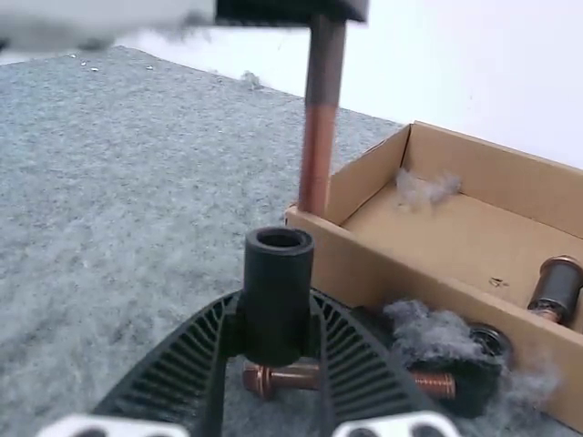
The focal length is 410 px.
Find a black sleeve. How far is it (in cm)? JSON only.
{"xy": [277, 282], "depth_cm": 10.8}
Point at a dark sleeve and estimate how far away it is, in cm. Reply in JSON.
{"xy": [487, 341], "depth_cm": 14.7}
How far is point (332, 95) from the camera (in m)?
0.115
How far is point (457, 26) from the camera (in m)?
0.360
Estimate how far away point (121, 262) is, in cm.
22.2
